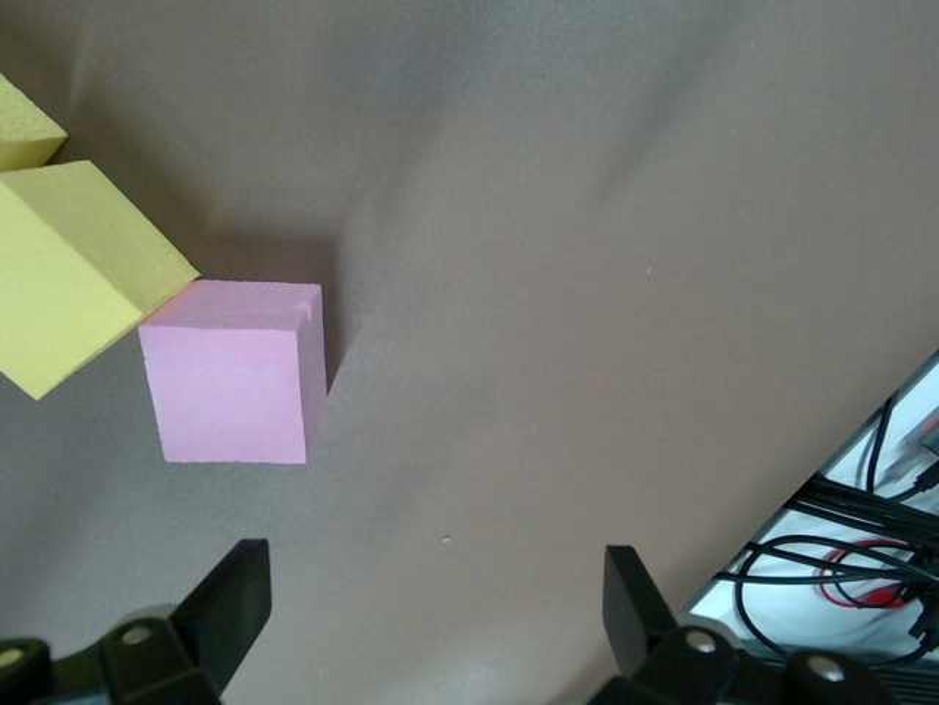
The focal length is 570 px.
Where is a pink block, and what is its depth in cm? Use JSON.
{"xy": [232, 348], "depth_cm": 22.0}
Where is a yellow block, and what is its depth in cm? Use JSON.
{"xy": [31, 138], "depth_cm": 21.5}
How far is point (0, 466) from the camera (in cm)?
29.8
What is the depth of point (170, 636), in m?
0.104
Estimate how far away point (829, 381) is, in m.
0.323
